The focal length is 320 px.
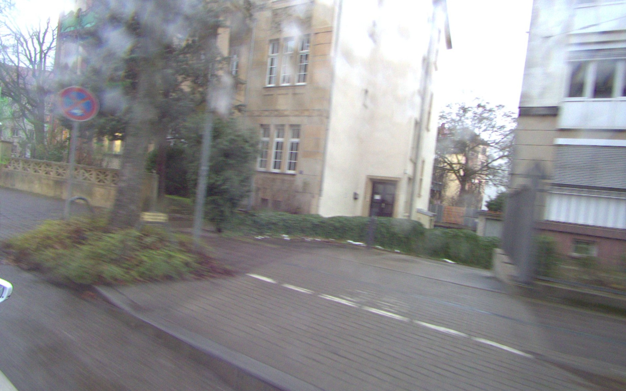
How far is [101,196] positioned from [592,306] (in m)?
13.9

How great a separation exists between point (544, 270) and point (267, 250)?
567 cm

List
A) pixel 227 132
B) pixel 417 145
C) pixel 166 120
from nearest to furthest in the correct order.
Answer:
pixel 227 132 → pixel 166 120 → pixel 417 145

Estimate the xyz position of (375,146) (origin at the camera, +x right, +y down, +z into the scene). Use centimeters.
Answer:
(365, -333, 1937)

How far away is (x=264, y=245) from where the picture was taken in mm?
7997

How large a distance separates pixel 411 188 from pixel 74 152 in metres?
20.9

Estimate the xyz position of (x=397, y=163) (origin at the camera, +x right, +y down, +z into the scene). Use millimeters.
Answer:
(4855, -2274, 18721)

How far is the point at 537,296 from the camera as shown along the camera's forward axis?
575 centimetres

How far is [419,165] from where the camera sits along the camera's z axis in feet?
67.8

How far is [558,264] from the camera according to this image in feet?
19.9

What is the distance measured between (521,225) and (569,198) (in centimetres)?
509

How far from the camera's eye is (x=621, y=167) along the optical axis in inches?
388

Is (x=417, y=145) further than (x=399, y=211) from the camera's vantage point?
Yes

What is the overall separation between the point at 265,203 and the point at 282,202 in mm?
1564

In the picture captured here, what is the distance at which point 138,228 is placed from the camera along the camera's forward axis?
5042 mm

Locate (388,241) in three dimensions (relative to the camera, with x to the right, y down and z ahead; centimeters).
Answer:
(299, 144, 1300)

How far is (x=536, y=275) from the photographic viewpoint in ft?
23.3

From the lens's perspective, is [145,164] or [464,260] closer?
[145,164]

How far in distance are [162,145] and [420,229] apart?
431 inches

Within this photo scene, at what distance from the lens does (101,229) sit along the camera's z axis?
566 centimetres

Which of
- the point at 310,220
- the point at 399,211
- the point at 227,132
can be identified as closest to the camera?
the point at 227,132

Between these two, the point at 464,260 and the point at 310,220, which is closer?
the point at 310,220

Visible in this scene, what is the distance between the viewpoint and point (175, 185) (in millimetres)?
14719
